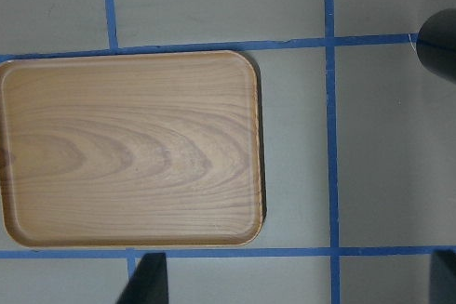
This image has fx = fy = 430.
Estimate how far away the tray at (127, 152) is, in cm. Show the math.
True size ≈ 22.5 cm
Edges: (123, 56), (131, 246)
Size in pixels = √((131 − 123)² + (246 − 56)²) = 190 px
Distance from the camera = focal length × true size ÷ size in pixels = 430 × 22.5 ÷ 190 = 50.9 cm
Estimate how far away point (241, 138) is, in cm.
48.9
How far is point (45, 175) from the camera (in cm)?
51.1
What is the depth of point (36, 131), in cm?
50.5
